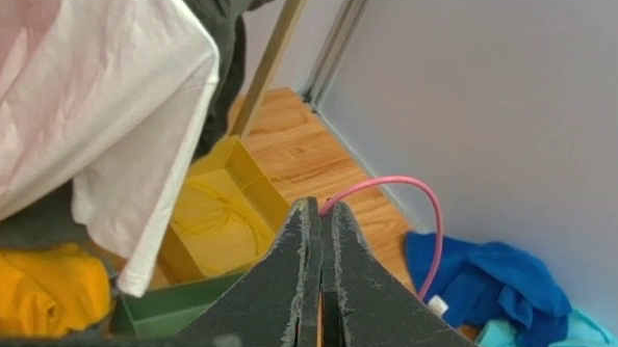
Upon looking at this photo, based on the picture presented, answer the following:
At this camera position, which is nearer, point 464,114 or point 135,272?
point 135,272

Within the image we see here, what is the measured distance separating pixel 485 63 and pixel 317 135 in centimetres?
32.2

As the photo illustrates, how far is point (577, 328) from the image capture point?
0.937 m

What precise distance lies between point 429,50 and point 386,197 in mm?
254

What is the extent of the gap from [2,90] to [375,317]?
2.017ft

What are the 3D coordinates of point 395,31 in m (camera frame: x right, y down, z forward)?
(0.147, -0.240, 1.125)

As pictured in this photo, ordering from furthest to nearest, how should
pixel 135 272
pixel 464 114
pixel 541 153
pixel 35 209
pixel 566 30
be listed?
pixel 464 114
pixel 541 153
pixel 566 30
pixel 35 209
pixel 135 272

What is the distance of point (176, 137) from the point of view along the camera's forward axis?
544 mm

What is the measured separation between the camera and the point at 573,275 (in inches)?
38.24

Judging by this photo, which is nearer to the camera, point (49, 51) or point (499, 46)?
point (49, 51)

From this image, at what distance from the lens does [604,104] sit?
885 mm

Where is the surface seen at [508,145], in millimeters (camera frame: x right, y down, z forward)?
(301, -42, 1010)

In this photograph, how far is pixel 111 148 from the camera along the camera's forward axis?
1.953 feet

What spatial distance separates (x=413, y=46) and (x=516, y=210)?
12.29 inches

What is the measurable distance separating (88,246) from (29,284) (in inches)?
3.08

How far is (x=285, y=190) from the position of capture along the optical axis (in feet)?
3.472

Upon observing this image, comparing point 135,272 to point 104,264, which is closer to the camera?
point 135,272

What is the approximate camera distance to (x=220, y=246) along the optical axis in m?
0.928

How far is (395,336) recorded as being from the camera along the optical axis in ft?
0.257

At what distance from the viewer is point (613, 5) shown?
33.45 inches

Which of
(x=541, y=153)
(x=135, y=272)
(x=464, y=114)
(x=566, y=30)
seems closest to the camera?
(x=135, y=272)

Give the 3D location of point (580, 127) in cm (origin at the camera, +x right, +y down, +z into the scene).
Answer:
(37.4, -6.4, 91.9)

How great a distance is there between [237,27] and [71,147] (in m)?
0.171
